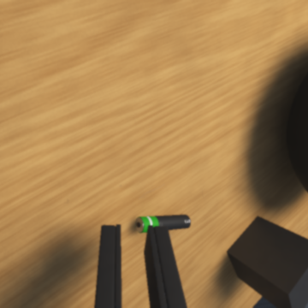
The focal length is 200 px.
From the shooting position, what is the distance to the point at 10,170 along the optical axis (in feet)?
0.283

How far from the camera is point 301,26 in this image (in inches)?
8.07

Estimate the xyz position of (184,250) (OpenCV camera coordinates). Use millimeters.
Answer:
(24, 82, 181)

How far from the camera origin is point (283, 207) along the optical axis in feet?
0.893

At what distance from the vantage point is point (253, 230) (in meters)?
0.229

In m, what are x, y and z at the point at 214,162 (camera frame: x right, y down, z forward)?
(0.046, 0.007, 0.177)

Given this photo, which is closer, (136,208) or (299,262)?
(136,208)

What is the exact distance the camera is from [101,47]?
0.101 metres

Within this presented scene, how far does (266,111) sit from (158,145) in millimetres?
120

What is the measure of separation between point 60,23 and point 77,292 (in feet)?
0.511

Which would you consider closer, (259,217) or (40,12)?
(40,12)

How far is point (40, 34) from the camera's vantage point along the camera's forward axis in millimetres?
83

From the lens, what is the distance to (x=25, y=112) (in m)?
0.085

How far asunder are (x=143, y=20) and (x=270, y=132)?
0.532ft

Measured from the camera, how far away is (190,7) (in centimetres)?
12.9

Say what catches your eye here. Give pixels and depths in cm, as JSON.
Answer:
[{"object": "block", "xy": [278, 264], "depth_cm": 19.9}, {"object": "battery", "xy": [162, 220], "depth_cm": 14.4}]

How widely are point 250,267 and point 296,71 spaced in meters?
0.185
